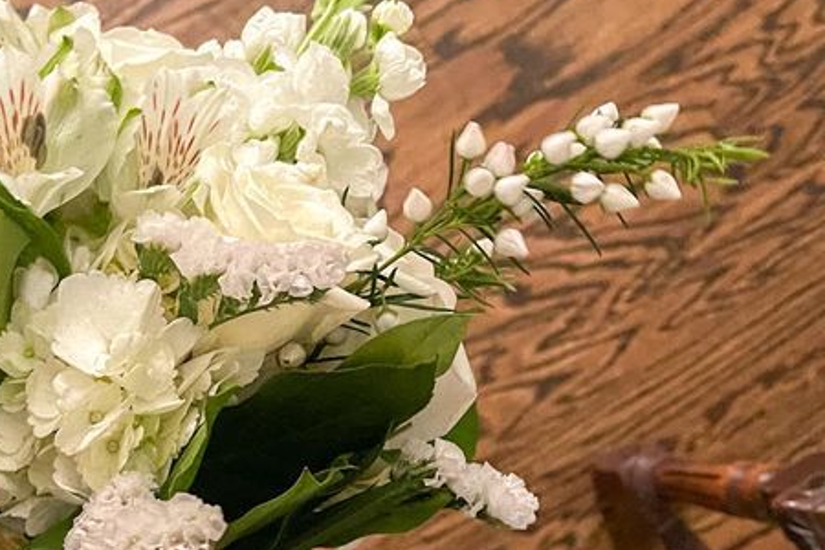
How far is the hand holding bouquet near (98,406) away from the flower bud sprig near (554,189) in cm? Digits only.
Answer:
13.5
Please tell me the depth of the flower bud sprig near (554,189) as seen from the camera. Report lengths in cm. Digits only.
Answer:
47.2
